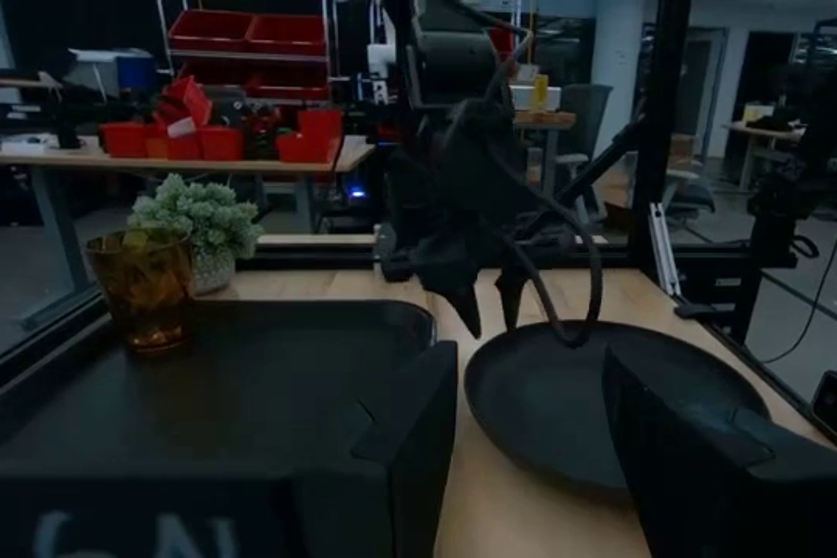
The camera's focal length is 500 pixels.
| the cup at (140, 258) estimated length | 5.2 inches |
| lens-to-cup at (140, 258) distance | 18.7 inches |
